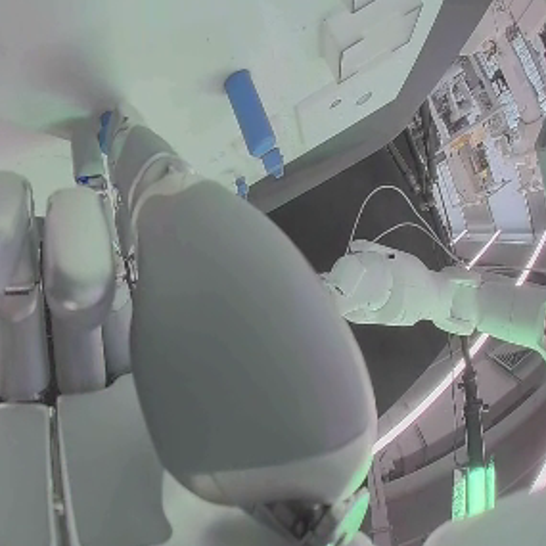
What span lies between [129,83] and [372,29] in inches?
6.32

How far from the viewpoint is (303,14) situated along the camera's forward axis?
0.393 feet

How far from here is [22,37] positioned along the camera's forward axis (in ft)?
0.152

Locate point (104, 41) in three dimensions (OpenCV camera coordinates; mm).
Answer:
(-68, -80, 74)

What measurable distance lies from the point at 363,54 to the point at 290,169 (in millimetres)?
290

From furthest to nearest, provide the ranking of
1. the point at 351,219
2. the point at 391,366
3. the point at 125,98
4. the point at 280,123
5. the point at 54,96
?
the point at 391,366, the point at 351,219, the point at 280,123, the point at 125,98, the point at 54,96

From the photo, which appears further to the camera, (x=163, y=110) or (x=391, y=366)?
(x=391, y=366)

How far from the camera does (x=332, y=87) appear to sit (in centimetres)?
21.4

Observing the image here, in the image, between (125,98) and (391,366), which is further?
(391,366)

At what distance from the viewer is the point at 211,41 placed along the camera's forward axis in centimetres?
10.9

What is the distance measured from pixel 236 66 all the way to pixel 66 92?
0.101 meters

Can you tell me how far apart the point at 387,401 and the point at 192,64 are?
1402 millimetres

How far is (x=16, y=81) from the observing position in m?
0.059

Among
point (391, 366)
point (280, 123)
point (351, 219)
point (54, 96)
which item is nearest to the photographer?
point (54, 96)

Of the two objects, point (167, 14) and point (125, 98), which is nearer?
point (167, 14)

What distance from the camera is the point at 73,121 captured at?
102 millimetres

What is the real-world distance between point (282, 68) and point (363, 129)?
0.326m

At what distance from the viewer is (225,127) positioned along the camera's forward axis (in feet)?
0.649

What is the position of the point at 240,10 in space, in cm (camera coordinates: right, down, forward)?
(-0.9, -10.2, 9.9)

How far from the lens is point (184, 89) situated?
0.431 ft

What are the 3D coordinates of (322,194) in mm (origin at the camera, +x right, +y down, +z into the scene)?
(159, -188, 797)

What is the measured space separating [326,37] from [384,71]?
5.31 inches

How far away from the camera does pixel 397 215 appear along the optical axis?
31.53 inches
